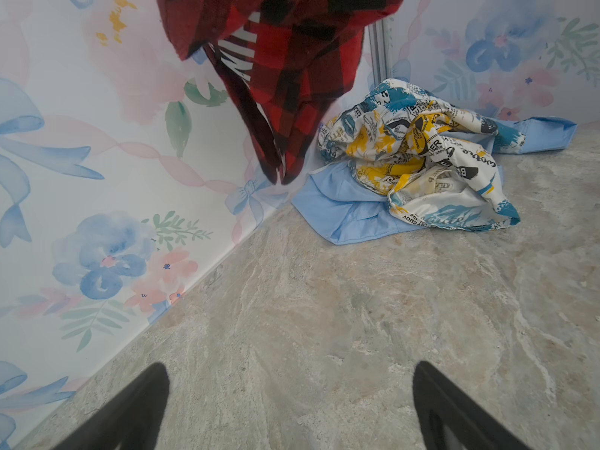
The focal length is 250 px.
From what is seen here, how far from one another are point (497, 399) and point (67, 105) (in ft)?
2.09

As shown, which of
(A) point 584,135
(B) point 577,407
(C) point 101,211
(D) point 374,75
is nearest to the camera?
(B) point 577,407

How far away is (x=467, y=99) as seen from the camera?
0.65 metres

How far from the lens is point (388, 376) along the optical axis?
0.31m

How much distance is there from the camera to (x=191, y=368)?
0.40 m

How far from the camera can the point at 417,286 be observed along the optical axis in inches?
14.87

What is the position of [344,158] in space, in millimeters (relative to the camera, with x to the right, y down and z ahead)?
(112, -158, 650)

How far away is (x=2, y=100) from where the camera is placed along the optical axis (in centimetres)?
31.0

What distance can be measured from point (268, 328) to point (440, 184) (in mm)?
362

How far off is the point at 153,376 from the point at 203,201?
1.561 ft

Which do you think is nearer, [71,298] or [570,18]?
[71,298]

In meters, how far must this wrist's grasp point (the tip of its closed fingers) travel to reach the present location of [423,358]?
0.29

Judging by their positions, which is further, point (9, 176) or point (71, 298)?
point (71, 298)

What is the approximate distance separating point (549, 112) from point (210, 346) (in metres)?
0.82

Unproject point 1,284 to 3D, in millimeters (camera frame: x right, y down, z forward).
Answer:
(-440, 81, 352)

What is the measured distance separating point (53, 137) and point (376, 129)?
21.38 inches

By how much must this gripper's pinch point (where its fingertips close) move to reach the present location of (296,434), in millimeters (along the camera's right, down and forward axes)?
(0, 180, 202)

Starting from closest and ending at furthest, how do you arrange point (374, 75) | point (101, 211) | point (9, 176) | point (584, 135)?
point (9, 176) → point (101, 211) → point (584, 135) → point (374, 75)

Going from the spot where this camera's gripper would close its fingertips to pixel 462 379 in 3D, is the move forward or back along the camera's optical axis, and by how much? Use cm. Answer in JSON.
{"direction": "forward", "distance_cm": 19.3}

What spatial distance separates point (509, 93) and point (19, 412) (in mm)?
1130

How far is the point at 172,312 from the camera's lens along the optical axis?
49.3 cm

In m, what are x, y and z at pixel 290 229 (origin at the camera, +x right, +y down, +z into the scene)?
(-0.024, 0.010, 0.554)

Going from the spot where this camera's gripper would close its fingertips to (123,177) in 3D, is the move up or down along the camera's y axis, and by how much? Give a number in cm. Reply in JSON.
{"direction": "up", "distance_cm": 12.8}

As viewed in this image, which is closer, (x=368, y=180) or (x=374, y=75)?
(x=368, y=180)

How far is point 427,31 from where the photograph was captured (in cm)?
63.1

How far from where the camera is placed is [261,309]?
1.422 ft

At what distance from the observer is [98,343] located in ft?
1.50
